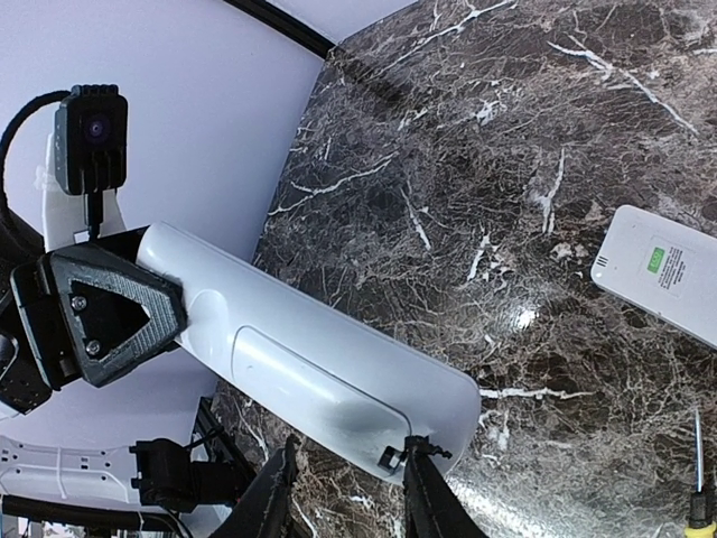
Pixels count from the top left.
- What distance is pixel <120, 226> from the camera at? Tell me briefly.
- 190 millimetres from the camera.
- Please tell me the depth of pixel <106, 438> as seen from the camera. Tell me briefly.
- About 546 millimetres from the camera.
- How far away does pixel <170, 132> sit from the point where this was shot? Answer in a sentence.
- The depth is 562 millimetres.
